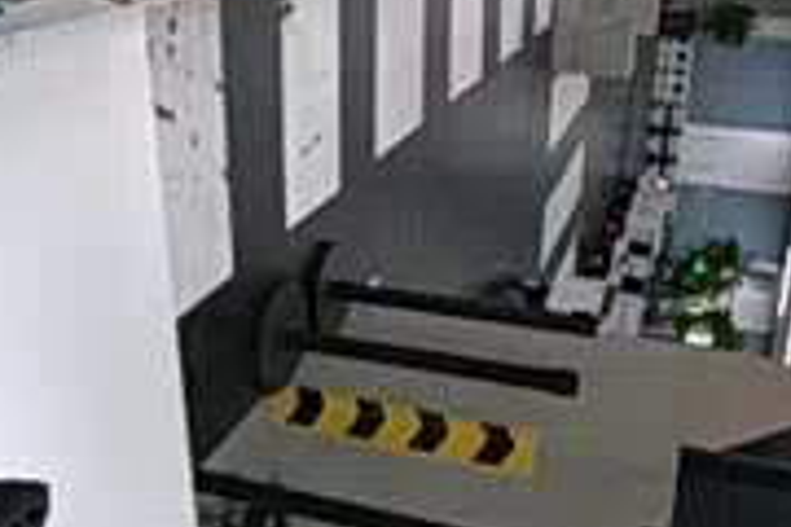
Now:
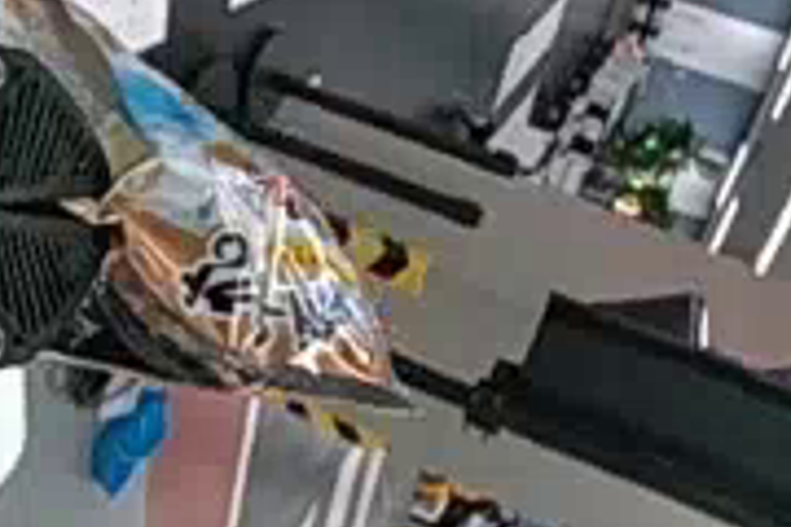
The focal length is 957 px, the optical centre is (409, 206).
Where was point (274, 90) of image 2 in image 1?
[340, 299]
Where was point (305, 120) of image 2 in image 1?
[378, 323]
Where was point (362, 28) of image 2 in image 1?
[407, 220]
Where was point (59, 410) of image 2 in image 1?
out of view
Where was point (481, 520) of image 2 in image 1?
out of view
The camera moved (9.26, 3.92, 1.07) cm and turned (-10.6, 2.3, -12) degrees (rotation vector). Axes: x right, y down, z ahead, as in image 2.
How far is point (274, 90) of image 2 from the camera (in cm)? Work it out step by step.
Match in image 1: (340, 299)
Lens distortion: small
Without the rotation = (340, 299) rotated by (10.6, -2.3, 12) degrees = (302, 102)
Disparity in x = 302 - 274 = 28 px
Pixels from centre = 302 - 409 = -107 px
Depth = (focal length × move right - pixels from centre × move ahead) / disparity = (957 × 9.26 - (-107) × 1.07) / 28 = (8861.82 - (-114.49)) / 28 = 8976.31 / 28 = 320.6 cm
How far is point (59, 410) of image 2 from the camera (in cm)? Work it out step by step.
Match in image 1: out of view, so can't triangulate
Estimated depth ≈ 269.0 cm
